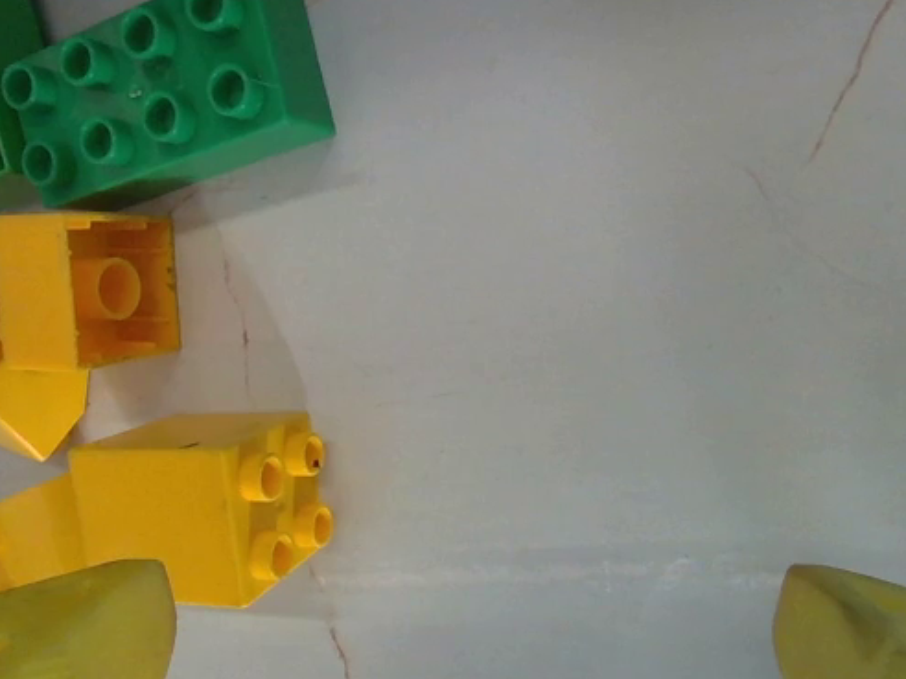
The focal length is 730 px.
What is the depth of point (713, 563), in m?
0.139
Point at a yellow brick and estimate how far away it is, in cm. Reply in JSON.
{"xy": [87, 280], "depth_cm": 14.6}
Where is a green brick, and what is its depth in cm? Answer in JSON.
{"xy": [197, 83], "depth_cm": 13.8}
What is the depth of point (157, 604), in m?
0.091
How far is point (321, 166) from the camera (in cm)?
15.4
